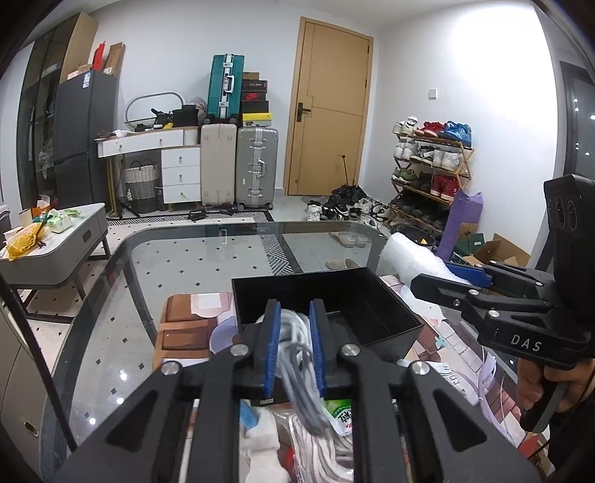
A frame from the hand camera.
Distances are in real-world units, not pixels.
Let me check the distance from pixel [192, 130] to pixel [331, 155].
~5.2 feet
Please tell me the depth of pixel [331, 155] as seen from the camera.
~8.2 feet
Of pixel [192, 130] and pixel [216, 315], which is a longer way from the camera?
pixel [192, 130]
Between pixel [332, 200] and pixel [216, 315], how far is it?
~6.7 feet
